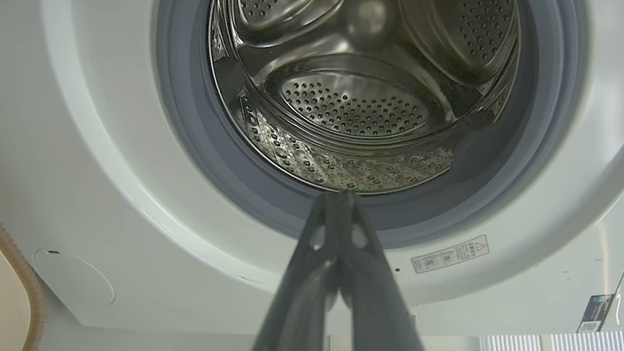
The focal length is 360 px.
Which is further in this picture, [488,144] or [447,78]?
[447,78]

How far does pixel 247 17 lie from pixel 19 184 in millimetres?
441

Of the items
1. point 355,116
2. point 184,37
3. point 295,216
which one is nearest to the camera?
point 184,37

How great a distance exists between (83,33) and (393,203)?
33.2 centimetres

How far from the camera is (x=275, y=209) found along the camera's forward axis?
383mm

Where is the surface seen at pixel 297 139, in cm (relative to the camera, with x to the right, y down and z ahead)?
(-2.8, -7.2, 73.7)

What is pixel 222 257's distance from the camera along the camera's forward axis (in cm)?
42.3

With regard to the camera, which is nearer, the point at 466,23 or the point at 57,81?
the point at 57,81

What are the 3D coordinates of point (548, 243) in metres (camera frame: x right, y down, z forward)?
(0.230, 0.067, 0.330)

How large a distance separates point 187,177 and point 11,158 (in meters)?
0.181

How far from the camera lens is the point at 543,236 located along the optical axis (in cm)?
33.2

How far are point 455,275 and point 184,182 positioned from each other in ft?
1.009

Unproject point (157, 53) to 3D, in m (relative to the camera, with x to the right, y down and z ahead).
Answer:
(-0.129, -0.102, 0.314)

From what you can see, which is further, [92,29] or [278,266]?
[278,266]

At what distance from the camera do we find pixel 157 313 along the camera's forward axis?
496mm

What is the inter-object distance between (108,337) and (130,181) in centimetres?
40.6

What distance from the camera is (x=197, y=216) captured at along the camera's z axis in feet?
1.340

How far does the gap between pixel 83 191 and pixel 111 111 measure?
3.88 inches

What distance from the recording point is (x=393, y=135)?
74.3cm

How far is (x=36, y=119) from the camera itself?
1.151 ft

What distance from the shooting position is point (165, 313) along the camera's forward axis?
492mm

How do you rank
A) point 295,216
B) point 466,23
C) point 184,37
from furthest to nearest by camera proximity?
point 466,23 > point 295,216 > point 184,37

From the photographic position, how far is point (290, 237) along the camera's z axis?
39.9 centimetres
